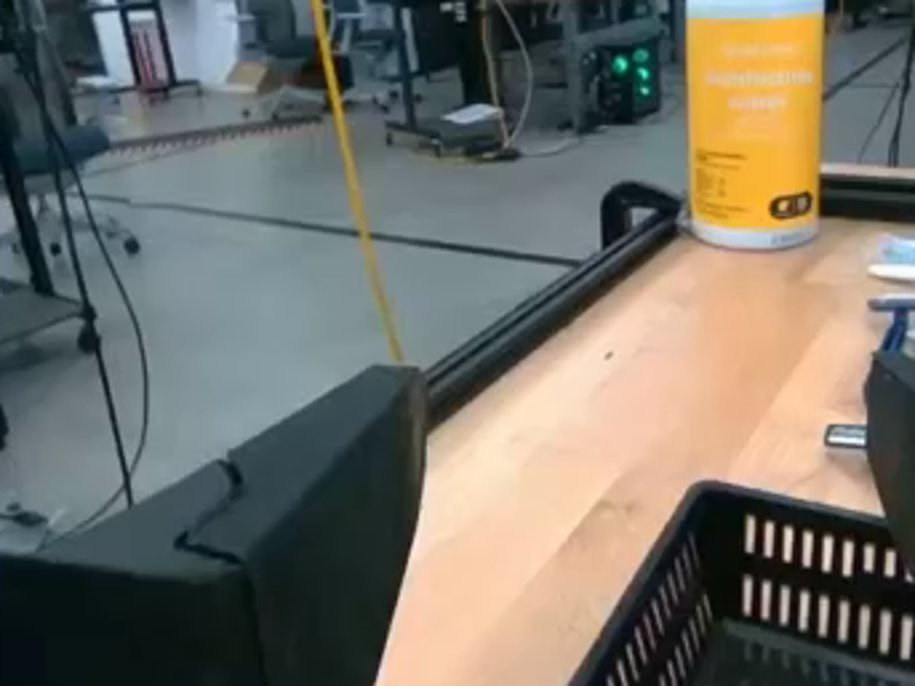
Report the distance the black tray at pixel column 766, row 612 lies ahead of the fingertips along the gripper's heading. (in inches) about 5.9 inches
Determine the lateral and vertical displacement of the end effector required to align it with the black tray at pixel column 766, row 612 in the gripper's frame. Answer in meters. right: 0.062 meters; down: 0.181 meters
